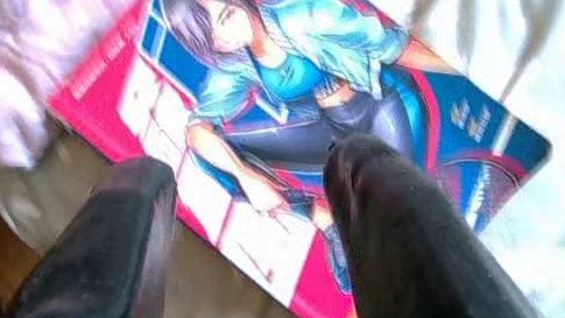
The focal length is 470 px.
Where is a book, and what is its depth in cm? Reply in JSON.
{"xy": [246, 62], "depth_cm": 24.1}
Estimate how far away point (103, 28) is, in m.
0.231
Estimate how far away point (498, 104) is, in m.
0.238
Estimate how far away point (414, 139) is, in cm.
23.9
